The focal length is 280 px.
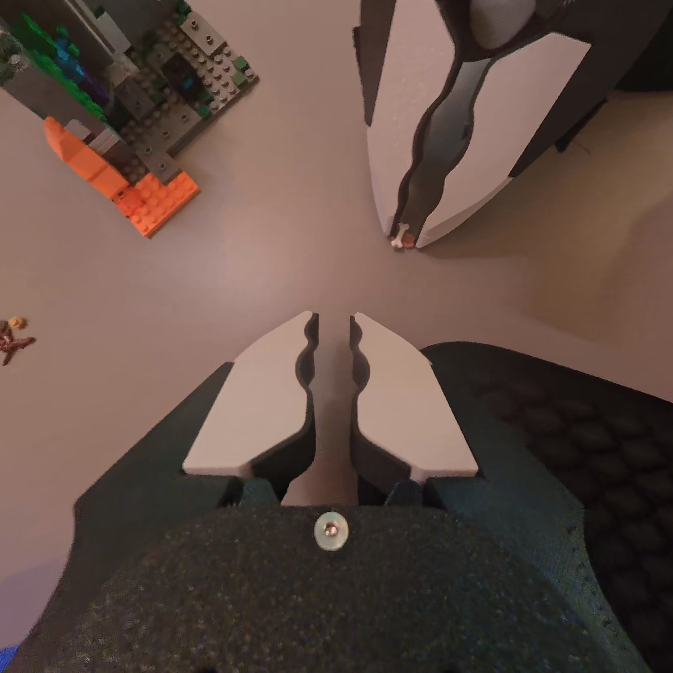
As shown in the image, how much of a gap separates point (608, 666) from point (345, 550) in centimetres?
3.7

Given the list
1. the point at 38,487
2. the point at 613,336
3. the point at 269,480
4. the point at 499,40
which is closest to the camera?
the point at 269,480

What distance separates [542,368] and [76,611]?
6.98 inches

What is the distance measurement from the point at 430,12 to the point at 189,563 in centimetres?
16.8

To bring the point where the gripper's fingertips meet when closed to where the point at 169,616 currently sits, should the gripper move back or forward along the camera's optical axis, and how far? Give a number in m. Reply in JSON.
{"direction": "back", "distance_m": 0.104}

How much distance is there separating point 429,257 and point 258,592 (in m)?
0.169

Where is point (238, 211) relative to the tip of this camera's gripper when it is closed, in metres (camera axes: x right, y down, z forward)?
(-0.063, -0.072, 0.041)

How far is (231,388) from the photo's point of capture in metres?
0.083

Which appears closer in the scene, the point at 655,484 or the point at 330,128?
the point at 655,484

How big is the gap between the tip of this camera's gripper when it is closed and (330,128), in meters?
0.133

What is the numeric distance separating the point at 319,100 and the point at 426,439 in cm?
21.9

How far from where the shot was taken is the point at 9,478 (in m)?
0.179

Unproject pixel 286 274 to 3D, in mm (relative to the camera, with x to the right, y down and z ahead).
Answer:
(-31, -39, 178)

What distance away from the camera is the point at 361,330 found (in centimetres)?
11.2

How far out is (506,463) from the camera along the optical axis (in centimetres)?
6.4

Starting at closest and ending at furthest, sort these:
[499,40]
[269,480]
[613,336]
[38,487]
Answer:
[269,480] < [499,40] < [613,336] < [38,487]

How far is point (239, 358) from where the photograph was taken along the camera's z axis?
0.095m

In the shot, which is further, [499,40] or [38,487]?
[38,487]

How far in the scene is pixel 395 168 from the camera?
136 mm

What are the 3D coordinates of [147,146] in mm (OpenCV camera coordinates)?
(-126, -126, 188)

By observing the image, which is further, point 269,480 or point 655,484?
point 655,484

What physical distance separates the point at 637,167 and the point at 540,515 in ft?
0.716

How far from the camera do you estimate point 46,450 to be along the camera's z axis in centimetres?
17.9

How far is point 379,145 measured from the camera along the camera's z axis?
13.2cm

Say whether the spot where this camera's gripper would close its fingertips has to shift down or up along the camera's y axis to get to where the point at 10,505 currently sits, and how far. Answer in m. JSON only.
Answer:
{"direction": "down", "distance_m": 0.116}

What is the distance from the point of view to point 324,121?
0.185 m

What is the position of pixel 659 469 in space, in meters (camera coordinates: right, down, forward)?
(0.150, 0.061, 0.131)
